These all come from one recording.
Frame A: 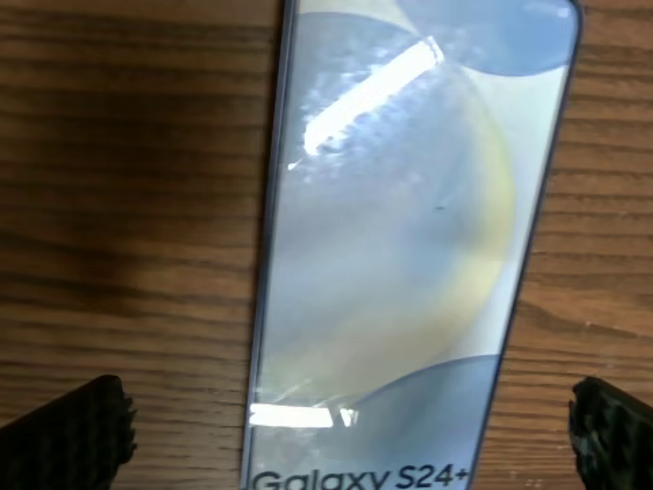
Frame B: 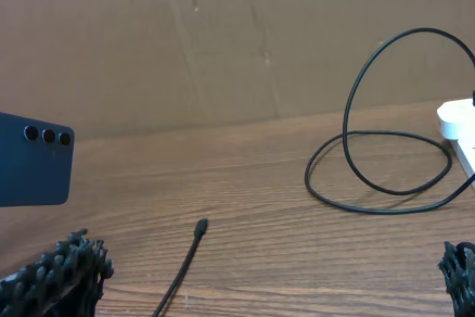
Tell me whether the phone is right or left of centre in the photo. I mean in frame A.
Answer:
Right.
